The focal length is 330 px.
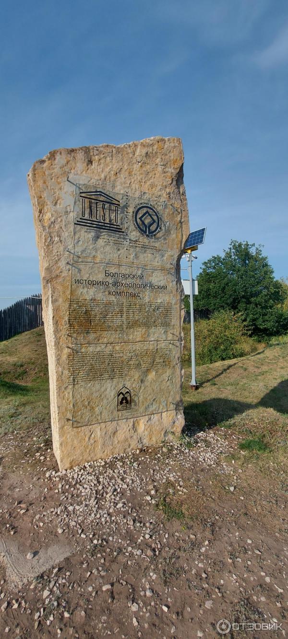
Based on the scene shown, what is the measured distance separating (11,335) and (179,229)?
14038 mm

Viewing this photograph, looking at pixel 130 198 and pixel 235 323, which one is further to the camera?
pixel 235 323

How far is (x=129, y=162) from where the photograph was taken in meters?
5.04

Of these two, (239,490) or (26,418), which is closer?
(239,490)

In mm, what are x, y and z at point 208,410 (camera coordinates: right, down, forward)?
(1441, 2040, 7441)

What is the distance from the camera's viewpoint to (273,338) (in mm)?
23531

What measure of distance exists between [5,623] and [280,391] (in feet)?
29.7

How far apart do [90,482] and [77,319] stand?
6.86 feet

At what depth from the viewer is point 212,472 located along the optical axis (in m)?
4.54

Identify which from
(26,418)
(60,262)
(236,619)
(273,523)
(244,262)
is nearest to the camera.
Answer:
(236,619)

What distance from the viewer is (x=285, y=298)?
30.4m

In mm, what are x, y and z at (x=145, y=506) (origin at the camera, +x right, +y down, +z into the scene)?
(14, 2155, 3801)

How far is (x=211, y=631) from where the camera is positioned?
8.04ft

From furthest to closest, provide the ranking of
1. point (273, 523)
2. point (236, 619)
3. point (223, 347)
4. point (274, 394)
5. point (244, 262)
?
point (244, 262)
point (223, 347)
point (274, 394)
point (273, 523)
point (236, 619)

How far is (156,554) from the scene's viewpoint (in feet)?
10.4

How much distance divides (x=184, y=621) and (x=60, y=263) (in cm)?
388

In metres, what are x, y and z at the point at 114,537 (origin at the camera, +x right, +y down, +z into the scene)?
(-0.30, 2.22, 3.36)

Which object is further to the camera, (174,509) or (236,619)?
(174,509)

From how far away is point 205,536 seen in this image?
3416 mm

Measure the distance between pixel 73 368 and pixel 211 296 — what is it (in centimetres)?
2162

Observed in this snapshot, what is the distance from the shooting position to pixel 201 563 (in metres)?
3.08

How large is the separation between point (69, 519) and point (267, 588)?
2.02 m

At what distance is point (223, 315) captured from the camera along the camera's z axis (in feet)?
67.6
